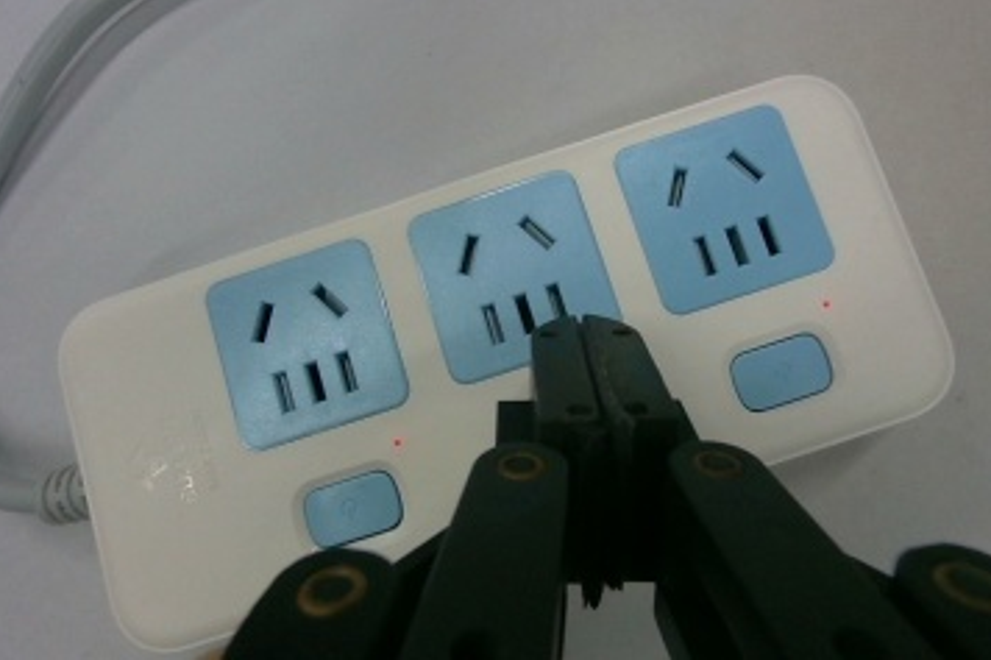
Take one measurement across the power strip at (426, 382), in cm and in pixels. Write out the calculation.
Real size ≈ 16.3 cm
Opposite edges: (87, 491), (904, 229)
Size in the image = √((904 - 87)² + (491 - 229)²) = 858 px
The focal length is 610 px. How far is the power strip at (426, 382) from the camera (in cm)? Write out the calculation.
Depth = focal length × real size / size in the image = 610 × 16.3 / 858 = 11.6 cm
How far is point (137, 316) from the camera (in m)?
0.118
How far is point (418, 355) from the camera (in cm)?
11.4
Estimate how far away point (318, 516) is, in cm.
11.2
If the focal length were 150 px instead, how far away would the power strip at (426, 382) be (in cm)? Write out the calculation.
Depth = focal length × real size / size in the image = 150 × 16.3 / 858 = 2.8 cm
